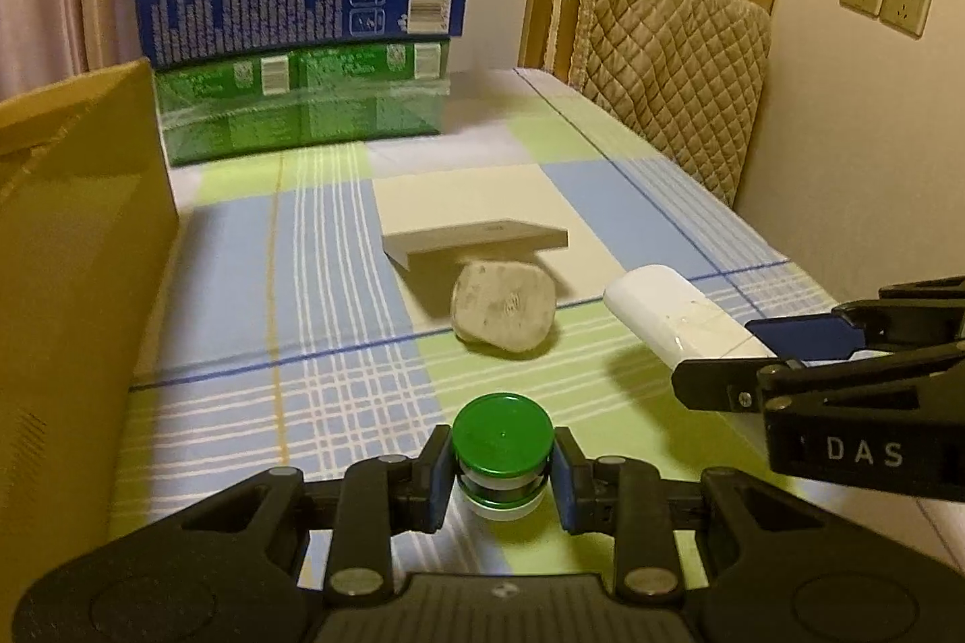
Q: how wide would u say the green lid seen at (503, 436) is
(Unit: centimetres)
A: 2.8 cm
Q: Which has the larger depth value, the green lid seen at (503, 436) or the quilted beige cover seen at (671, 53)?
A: the quilted beige cover
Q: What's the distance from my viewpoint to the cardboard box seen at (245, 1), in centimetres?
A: 29.8 cm
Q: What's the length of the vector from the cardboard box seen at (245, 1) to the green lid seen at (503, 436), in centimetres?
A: 37.8 cm
